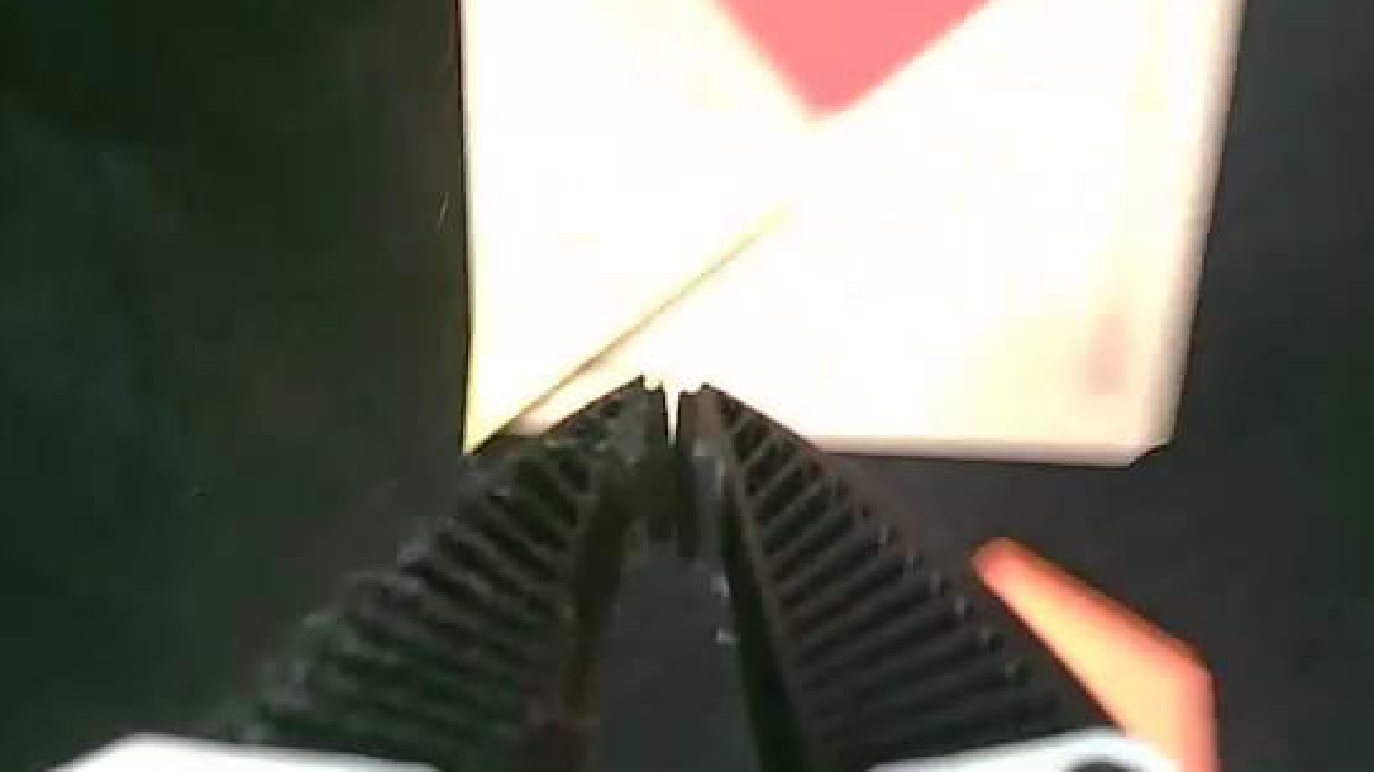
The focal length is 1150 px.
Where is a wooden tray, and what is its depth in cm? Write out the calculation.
Pixel: (1195, 46)
Endpoints: (463, 67), (1227, 92)
Size in the image = sqrt((1227 - 463)**2 + (92 - 67)**2) = 764 px
Real size ~ 12.8 cm
Depth = focal length * real size / size in the image = 1150 * 12.8 / 764 = 19.3 cm
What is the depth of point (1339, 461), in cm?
22.1
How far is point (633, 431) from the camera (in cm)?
12.0
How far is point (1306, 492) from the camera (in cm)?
22.4
